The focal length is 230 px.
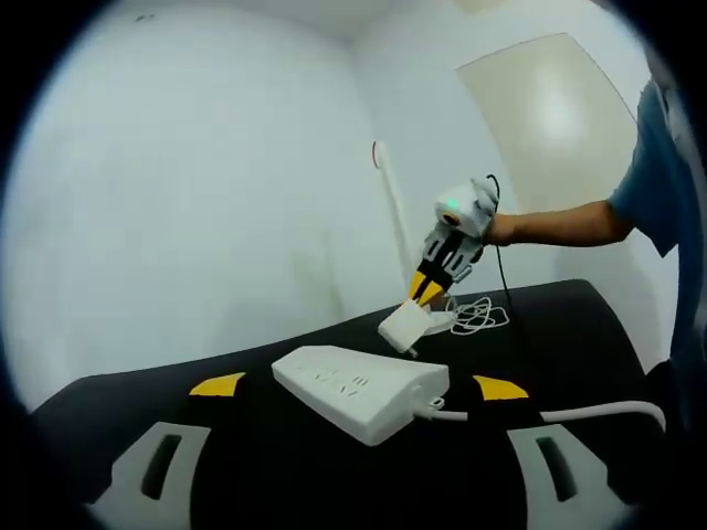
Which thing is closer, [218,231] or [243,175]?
[218,231]

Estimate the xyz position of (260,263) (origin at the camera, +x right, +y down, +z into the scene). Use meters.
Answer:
(-0.264, -0.024, 0.582)

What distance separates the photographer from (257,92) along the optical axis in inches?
24.19

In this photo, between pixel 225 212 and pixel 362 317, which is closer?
pixel 225 212

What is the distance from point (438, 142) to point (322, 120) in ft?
1.55

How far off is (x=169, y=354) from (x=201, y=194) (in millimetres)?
414

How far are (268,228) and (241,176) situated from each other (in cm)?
18.1

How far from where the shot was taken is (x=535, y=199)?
0.55m

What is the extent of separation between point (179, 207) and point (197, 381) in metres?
0.43

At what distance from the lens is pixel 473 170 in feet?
2.26

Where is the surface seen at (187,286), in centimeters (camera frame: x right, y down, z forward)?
(-41.1, 3.4, 44.6)

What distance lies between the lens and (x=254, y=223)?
23.02 inches

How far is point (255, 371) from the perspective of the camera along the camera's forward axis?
0.33 metres

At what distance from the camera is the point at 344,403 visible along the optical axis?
15.7 cm

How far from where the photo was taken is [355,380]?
0.19 meters

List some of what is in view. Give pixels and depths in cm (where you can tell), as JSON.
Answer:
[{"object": "white strip", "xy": [358, 389], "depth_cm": 17.0}, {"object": "white plug", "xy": [404, 328], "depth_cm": 30.2}, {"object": "thin white lead", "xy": [476, 317], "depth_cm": 42.3}, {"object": "pale wall", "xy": [188, 199], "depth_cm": 46.3}, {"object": "black worktop", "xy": [574, 332]}, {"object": "pale door panel", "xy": [552, 120]}]

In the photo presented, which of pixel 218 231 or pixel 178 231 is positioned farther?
pixel 218 231

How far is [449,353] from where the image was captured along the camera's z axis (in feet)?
0.94
